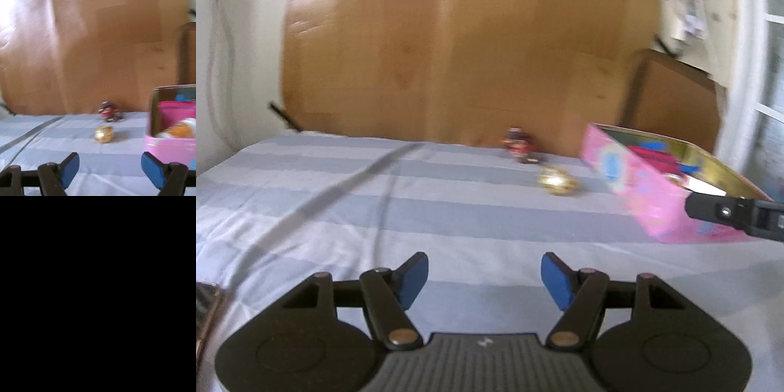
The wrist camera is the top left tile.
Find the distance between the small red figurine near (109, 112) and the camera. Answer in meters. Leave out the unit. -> 0.475
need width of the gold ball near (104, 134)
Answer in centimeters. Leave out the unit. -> 4.2
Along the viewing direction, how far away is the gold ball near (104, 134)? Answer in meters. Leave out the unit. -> 0.349
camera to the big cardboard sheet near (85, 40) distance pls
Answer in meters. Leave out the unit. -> 0.461
